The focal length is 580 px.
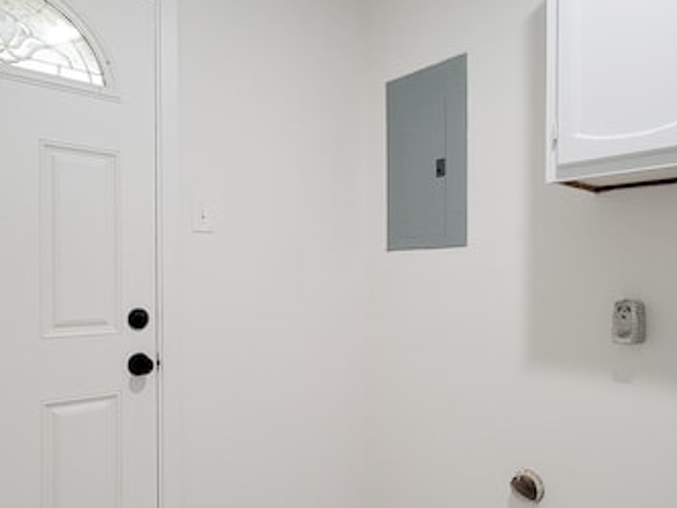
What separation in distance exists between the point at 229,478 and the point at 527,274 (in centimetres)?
126

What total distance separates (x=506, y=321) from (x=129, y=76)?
1.47m

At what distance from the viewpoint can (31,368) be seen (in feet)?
5.10

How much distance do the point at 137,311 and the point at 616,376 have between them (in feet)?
4.84

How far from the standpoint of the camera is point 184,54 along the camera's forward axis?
1954mm

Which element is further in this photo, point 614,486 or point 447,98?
point 447,98

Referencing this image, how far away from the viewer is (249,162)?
2122 mm

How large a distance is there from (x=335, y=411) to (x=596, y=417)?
3.36 feet

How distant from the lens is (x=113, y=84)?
5.76 ft

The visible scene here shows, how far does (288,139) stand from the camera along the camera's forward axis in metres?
2.26

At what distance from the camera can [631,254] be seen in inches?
68.8

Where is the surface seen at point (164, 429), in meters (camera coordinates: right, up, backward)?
(-0.57, -0.57, -1.81)

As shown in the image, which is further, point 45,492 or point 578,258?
point 578,258

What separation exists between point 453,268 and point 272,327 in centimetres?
72

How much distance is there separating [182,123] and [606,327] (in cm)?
149

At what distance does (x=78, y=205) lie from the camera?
1.67 meters

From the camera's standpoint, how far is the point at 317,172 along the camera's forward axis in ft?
7.77

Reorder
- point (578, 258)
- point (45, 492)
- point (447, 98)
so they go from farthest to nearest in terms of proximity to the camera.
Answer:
1. point (447, 98)
2. point (578, 258)
3. point (45, 492)

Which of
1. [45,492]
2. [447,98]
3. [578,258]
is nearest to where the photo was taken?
[45,492]

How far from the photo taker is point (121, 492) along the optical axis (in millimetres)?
1708

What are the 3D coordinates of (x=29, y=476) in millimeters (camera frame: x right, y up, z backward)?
(-869, -627, -1537)

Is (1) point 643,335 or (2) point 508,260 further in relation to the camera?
(2) point 508,260

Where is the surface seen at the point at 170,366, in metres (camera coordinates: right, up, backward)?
(-0.55, -0.37, -1.84)
